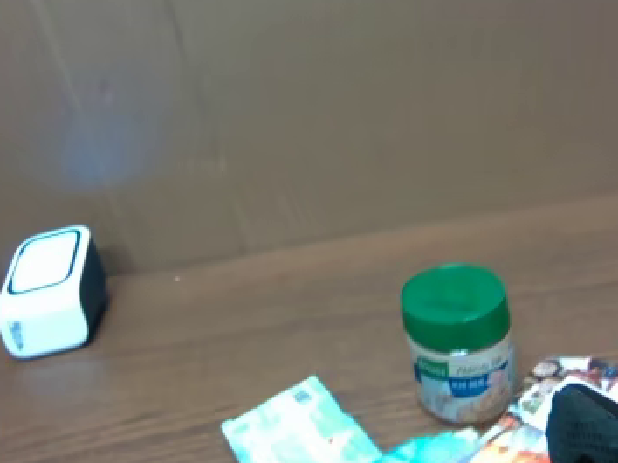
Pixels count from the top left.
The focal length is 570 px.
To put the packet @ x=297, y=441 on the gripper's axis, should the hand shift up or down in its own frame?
down
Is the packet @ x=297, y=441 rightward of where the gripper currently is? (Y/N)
Y
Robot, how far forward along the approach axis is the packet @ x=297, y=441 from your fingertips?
0.19 m
